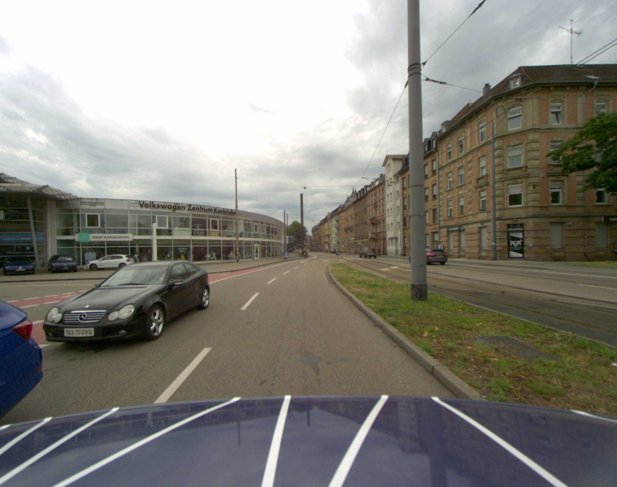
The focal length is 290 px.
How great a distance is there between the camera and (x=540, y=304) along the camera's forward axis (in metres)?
8.45

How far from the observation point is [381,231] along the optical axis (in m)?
61.6

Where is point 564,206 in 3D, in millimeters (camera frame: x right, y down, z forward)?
(22122, -3212, 26892)

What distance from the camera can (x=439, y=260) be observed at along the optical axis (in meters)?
24.1

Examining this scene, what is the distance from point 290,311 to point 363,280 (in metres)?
6.36

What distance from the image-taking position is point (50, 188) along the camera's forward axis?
73.8 ft

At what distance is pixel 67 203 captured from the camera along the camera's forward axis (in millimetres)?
27115

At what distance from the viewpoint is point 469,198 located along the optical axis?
32.7m

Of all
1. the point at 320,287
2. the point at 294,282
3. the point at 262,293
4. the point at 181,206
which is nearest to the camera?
the point at 262,293

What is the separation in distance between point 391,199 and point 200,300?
51.4 meters

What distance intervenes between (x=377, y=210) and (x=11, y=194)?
58.3 metres

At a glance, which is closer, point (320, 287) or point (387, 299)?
point (387, 299)

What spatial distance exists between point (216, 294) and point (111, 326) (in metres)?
6.85

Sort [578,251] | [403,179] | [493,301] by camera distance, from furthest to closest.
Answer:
[403,179], [578,251], [493,301]

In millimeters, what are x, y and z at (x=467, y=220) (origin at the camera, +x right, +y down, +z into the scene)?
(17412, -2446, 33202)

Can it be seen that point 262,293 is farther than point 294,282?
No

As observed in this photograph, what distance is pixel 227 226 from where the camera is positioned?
40.2m

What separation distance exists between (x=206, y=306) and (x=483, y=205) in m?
31.6

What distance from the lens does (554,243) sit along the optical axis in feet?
89.0

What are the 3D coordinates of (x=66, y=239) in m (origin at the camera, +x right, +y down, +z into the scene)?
(-24.31, -0.40, 26.98)

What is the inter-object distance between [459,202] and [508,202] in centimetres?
708

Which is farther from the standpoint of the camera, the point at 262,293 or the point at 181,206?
the point at 181,206

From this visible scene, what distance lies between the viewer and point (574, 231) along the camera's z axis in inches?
1063
